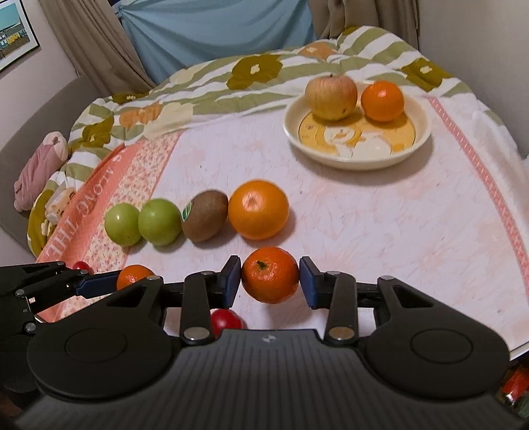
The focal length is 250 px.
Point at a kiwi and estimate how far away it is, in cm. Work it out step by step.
Position in the image: (205, 217)
Endpoints: (190, 201), (221, 229)
Span in the image = √((221 − 190)² + (229 − 201)²) = 42 px
Physical span ≈ 4.3 cm
Distance = focal length × physical span ÷ span in the image = 250 × 4.3 ÷ 42 = 25.6 cm
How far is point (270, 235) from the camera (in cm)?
22.9
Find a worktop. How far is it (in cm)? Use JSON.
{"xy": [380, 232], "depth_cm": 21.4}
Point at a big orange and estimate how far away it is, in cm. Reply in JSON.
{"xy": [259, 208], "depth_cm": 21.9}
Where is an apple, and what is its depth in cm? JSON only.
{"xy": [331, 96], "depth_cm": 28.7}
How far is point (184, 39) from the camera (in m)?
1.262
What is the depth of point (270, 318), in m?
0.192
